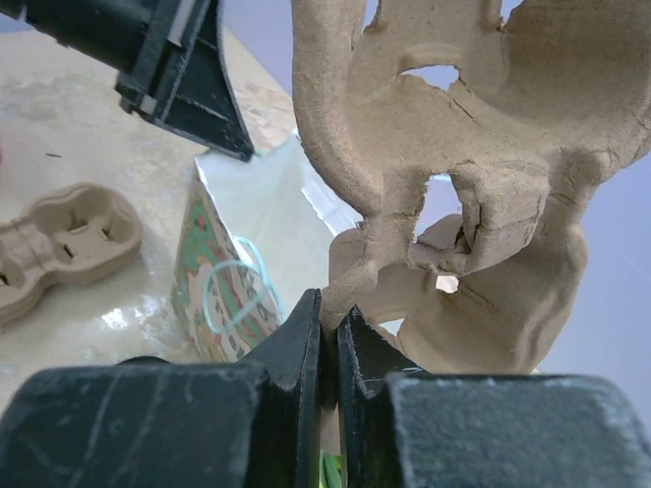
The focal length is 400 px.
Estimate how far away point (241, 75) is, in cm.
76.0
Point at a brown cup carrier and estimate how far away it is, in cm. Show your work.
Pixel: (79, 233)
Opposite edges: (36, 201), (75, 284)
Apparent span = sqrt((75 - 36)^2 + (284 - 201)^2) = 92 px
Actual span: about 10.0 cm
Distance = focal length * actual span / apparent span = 400 * 10.0 / 92 = 43.5 cm
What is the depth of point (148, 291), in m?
0.50
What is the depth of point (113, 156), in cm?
57.2
